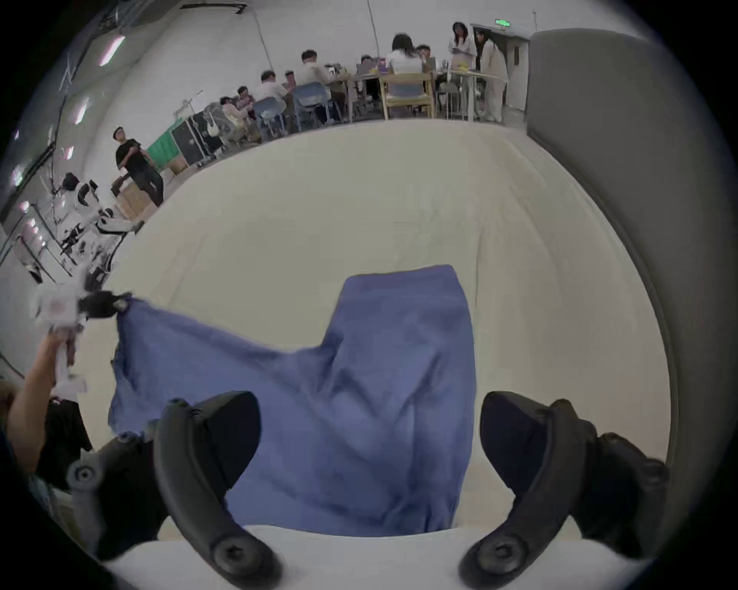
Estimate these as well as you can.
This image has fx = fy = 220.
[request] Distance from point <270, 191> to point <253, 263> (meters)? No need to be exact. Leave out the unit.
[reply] 0.25
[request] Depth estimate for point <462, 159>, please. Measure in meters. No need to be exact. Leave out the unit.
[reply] 0.42
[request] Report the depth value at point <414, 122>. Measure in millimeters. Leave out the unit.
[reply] 658
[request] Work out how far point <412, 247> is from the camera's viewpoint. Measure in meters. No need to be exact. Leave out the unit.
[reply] 0.28
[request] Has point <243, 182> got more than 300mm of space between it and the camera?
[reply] Yes.
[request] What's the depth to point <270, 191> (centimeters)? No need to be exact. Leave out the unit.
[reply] 46
